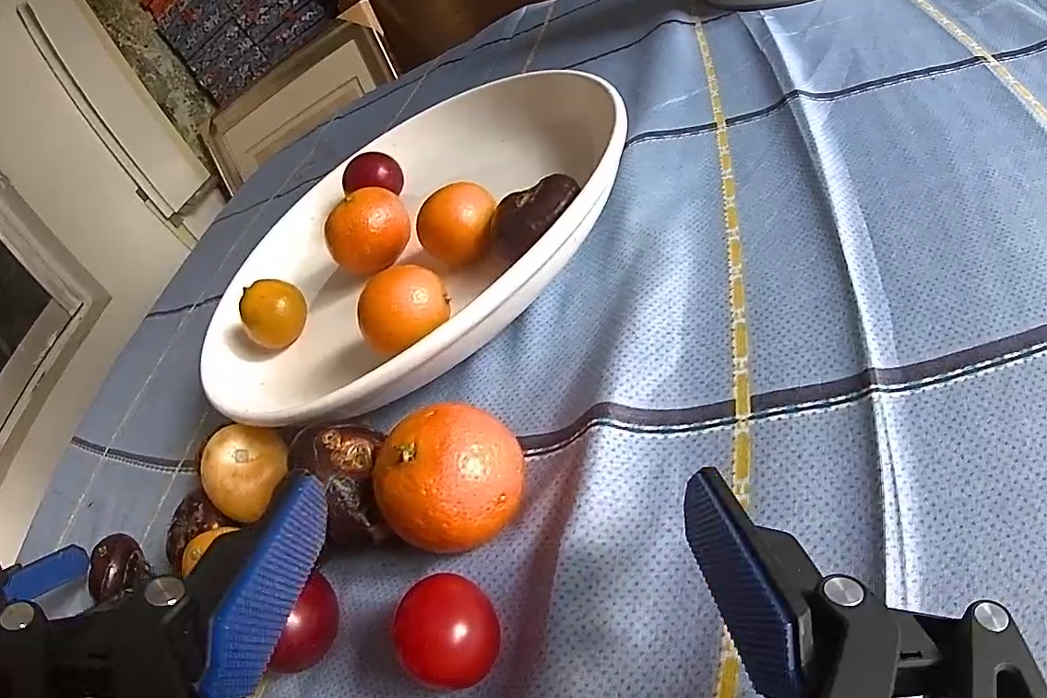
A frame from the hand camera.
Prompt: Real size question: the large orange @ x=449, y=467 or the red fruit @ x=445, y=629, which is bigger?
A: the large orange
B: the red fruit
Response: A

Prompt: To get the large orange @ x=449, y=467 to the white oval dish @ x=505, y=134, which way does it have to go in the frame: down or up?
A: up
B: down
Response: A

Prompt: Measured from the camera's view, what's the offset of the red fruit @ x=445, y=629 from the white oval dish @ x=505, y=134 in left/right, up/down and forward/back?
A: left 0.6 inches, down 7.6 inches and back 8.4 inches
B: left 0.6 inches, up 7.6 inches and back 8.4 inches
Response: A

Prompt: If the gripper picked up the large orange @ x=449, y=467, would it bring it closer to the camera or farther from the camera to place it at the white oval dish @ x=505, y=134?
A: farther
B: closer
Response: A

